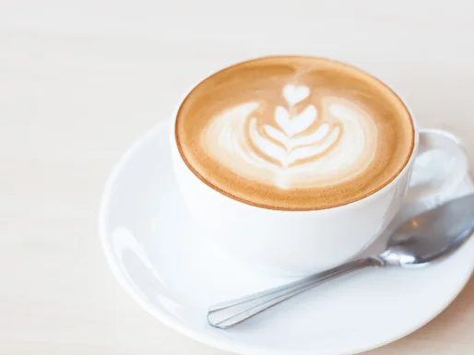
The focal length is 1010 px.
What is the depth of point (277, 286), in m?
0.406
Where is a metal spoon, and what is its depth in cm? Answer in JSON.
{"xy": [398, 252], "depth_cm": 41.7}
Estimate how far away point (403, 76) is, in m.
0.548
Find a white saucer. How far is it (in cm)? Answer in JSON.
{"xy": [213, 278], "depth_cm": 40.8}
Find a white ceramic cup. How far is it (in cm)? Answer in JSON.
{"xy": [320, 225], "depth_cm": 37.7}
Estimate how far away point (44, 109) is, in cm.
50.6
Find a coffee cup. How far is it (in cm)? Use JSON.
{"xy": [302, 161], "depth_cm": 39.9}
